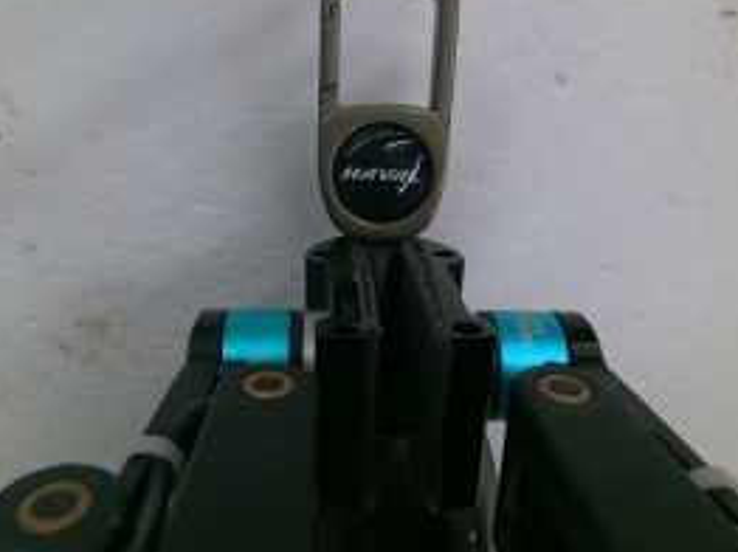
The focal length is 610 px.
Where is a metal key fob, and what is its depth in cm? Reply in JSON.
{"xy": [381, 139], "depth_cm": 8.1}
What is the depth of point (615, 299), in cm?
12.7
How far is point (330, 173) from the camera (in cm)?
8.2
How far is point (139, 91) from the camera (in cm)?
11.5
